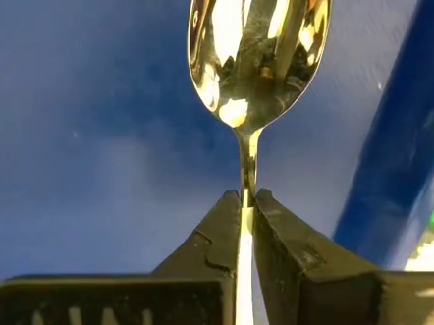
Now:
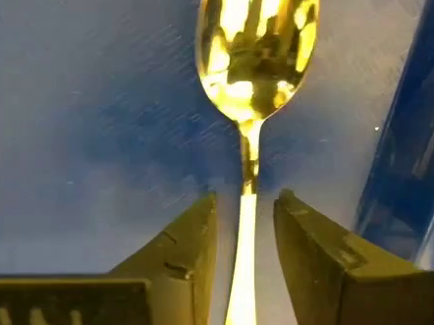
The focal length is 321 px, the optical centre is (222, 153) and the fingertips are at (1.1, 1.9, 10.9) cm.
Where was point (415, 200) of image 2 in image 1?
[401, 189]
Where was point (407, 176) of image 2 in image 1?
[394, 168]
